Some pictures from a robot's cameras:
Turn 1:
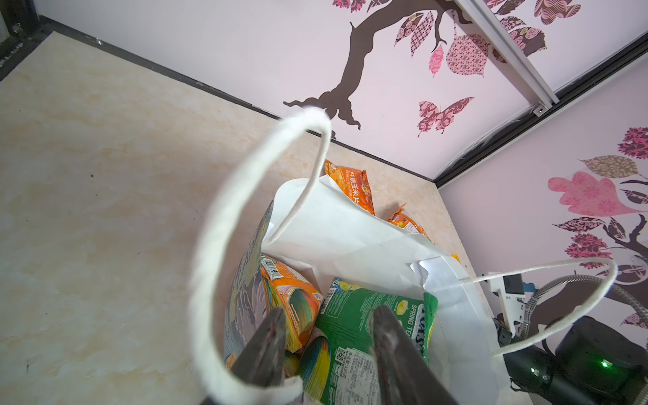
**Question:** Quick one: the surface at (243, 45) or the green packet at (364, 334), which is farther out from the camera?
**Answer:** the surface at (243, 45)

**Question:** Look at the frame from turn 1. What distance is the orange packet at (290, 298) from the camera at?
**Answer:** approximately 0.262 meters

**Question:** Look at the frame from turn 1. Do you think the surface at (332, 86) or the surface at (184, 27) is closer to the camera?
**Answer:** the surface at (184, 27)

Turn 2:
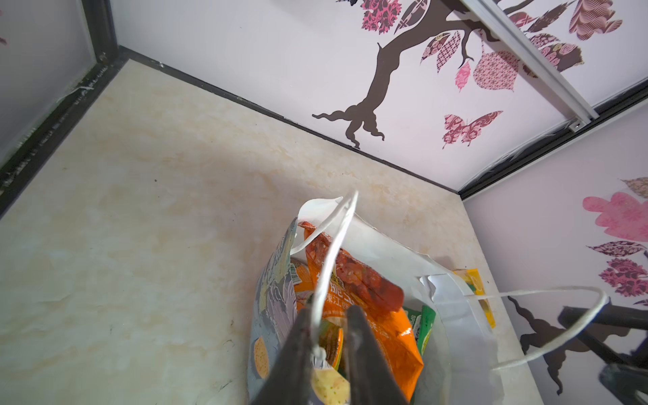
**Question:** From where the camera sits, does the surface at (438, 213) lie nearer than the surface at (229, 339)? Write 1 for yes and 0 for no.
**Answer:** 0

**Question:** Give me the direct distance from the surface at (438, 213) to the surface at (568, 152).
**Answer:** approximately 0.429 meters

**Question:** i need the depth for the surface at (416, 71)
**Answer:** approximately 0.582 meters

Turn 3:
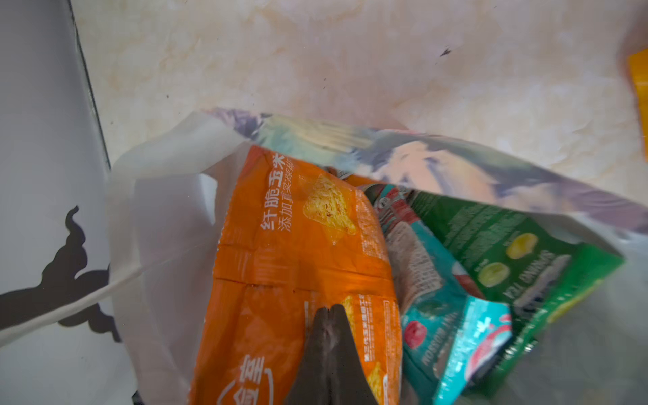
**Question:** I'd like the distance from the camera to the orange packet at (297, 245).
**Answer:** approximately 0.106 meters

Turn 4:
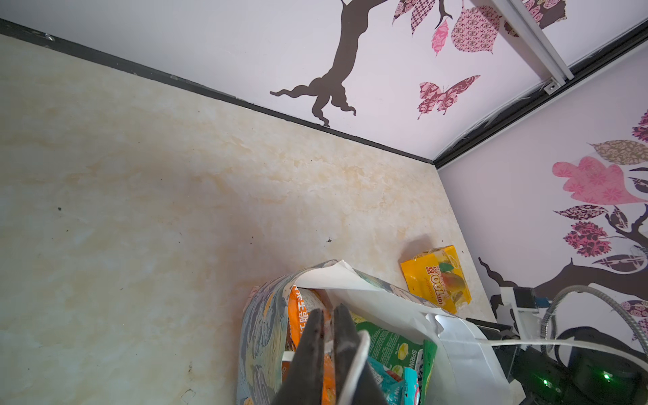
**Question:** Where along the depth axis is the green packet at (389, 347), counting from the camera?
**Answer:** approximately 0.272 meters

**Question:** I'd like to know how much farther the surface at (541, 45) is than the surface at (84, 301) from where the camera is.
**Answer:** approximately 0.260 meters

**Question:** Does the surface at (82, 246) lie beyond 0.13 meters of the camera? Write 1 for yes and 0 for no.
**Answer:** 1

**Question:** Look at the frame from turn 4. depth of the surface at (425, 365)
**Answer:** approximately 0.239 meters

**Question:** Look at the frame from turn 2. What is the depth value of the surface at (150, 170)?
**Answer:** approximately 0.387 meters

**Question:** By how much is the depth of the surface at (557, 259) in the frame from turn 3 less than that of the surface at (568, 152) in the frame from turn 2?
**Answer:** 0.597 meters

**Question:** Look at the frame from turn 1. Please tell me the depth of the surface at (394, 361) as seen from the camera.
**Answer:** approximately 0.067 meters

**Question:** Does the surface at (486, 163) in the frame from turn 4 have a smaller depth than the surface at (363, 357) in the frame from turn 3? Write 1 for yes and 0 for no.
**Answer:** 0

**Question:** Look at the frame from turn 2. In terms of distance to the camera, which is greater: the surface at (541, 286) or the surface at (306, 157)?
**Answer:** the surface at (541, 286)

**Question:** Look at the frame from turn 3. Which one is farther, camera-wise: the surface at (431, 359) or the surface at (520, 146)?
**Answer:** the surface at (520, 146)

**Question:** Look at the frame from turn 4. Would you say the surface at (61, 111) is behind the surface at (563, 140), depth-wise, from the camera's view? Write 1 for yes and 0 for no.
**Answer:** 0

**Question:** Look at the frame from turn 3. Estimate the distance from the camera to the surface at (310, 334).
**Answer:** approximately 0.076 meters

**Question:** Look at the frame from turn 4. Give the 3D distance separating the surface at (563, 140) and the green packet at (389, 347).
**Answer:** approximately 0.787 meters

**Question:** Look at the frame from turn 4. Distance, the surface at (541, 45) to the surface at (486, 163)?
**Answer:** approximately 0.372 meters

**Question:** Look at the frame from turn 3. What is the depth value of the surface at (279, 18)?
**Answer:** approximately 0.320 meters

